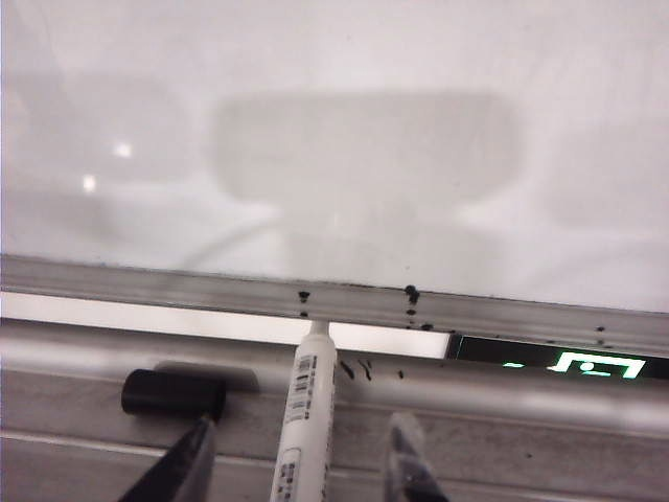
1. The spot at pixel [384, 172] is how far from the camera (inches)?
5.2
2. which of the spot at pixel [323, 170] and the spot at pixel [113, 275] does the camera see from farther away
spot at pixel [113, 275]
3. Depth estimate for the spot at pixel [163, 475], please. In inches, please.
3.1
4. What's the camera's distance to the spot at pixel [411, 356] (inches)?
6.8
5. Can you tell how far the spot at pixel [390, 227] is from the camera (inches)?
5.7
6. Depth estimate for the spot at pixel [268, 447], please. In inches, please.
6.1
